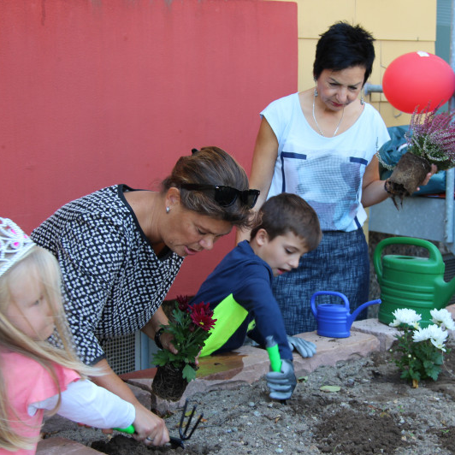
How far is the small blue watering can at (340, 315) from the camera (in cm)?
322.1
